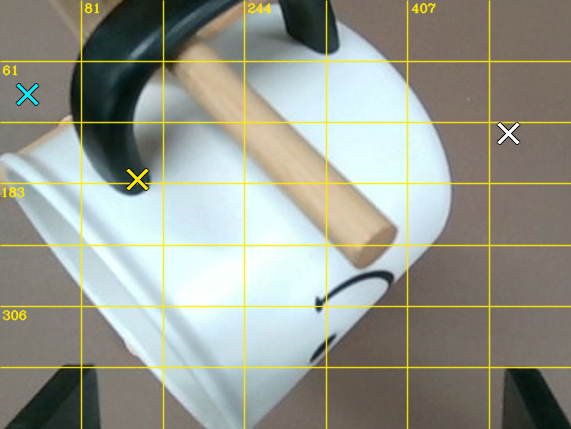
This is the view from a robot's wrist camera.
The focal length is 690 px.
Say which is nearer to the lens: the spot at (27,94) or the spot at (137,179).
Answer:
the spot at (137,179)
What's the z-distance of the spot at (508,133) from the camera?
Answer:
458 mm
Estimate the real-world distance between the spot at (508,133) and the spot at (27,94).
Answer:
323 mm
